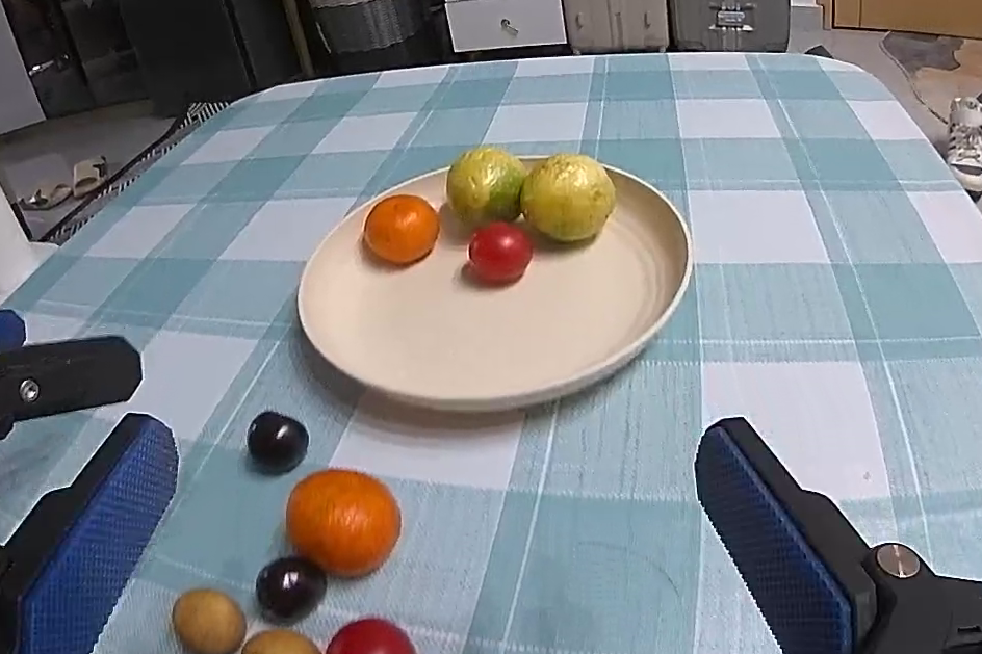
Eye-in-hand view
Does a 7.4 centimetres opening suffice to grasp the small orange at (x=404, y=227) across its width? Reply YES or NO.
YES

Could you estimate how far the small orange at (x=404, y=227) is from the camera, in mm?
About 346 millimetres.

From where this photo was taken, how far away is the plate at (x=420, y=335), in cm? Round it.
About 31 centimetres from the camera.

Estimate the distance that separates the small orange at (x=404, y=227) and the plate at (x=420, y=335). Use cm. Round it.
It's about 7 centimetres.

